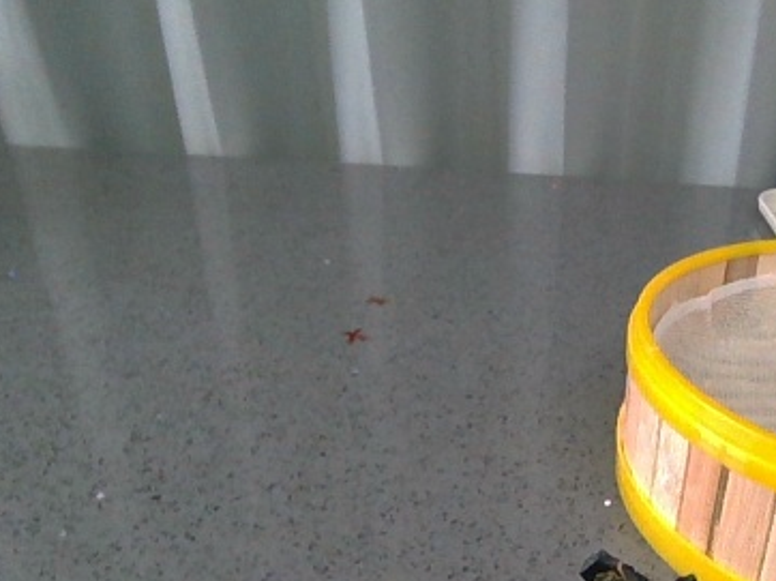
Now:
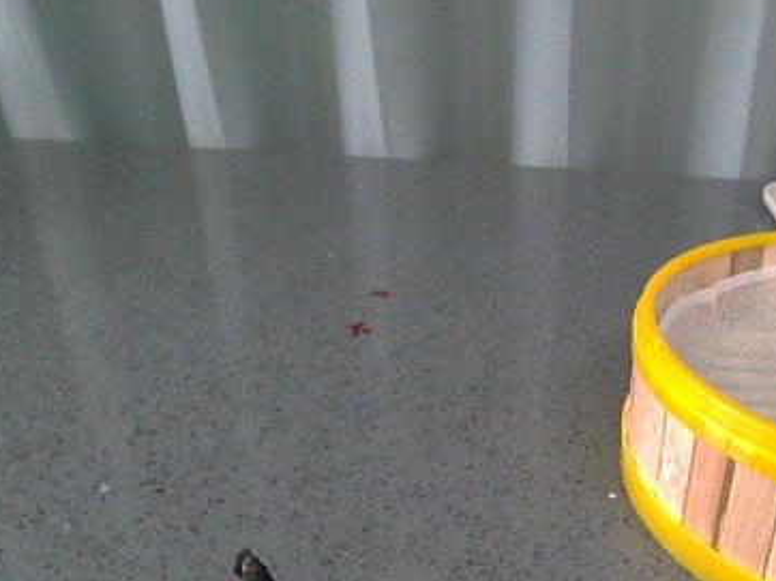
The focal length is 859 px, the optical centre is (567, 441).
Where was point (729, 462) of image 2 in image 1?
[723, 469]
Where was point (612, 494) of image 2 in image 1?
[607, 501]
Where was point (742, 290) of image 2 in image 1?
[736, 298]
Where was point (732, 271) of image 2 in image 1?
[726, 279]
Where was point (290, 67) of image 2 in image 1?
[287, 74]
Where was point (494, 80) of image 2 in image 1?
[490, 87]
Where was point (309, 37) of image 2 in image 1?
[306, 44]
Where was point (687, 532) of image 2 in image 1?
[681, 539]
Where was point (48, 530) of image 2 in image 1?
[44, 537]
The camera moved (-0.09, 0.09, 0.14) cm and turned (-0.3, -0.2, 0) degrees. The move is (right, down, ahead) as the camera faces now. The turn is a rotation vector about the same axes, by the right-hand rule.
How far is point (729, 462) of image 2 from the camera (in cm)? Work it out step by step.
In image 1: (723, 469)
Lens distortion: small
Corrected for the turn = (723, 469) rotated by (0.3, 0.2, 0) degrees = (726, 465)
Parallax in x = 726 - 729 = -3 px, too small to triangulate
Depth by eye ≈ 26.2 cm
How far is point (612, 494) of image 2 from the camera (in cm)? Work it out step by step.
In image 1: (607, 501)
Lens distortion: small
Corrected for the turn = (607, 501) rotated by (0.3, 0.2, 0) degrees = (610, 496)
Parallax in x = 610 - 612 = -2 px, too small to triangulate
Depth by eye ≈ 33.2 cm
